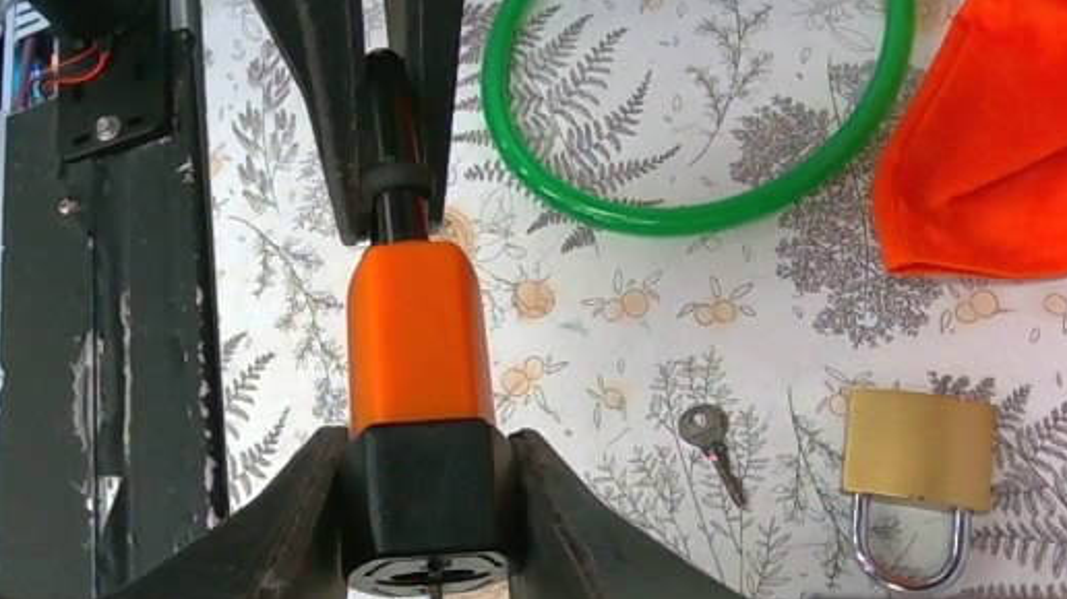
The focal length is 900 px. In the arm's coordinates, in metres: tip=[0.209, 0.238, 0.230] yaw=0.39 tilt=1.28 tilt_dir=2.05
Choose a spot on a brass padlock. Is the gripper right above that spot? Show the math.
Brass padlock: pixel (919, 451)
Where the gripper would land: (431, 448)
Error right in the picture: about 0.117 m
Error up in the picture: about 0.042 m
Picture right, in the arm's axes = (cos(yaw), sin(yaw)) = (cos(0.39), sin(0.39)) = (0.925, 0.380)
Picture up, in the arm's axes = (-sin(yaw), cos(yaw)) = (-0.380, 0.925)
Move = error right * picture right + error up * picture up = 0.117 * (0.925, 0.380) + 0.042 * (-0.380, 0.925) = (0.092, 0.083) m
New position = tip + move = (0.209, 0.238) + (0.092, 0.083) = (0.301, 0.321) m
Distance to move = sqrt(0.092^2 + 0.083^2) = 0.124 m
Lined up (within 0.02 m)? 0.124 >= 0.02, so no
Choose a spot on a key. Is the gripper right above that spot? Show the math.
Key: pixel (704, 420)
Where the gripper would land: (431, 448)
Error right in the picture: about 0.045 m
Error up in the picture: about 0.065 m
Picture right, in the arm's axes = (cos(yaw), sin(yaw)) = (cos(0.39), sin(0.39)) = (0.925, 0.380)
Picture up, in the arm's axes = (-sin(yaw), cos(yaw)) = (-0.380, 0.925)
Move = error right * picture right + error up * picture up = 0.045 * (0.925, 0.380) + 0.065 * (-0.380, 0.925) = (0.017, 0.077) m
New position = tip + move = (0.209, 0.238) + (0.017, 0.077) = (0.226, 0.315) m
Distance to move = sqrt(0.017^2 + 0.077^2) = 0.079 m
Lined up (within 0.02 m)? 0.079 >= 0.02, so no
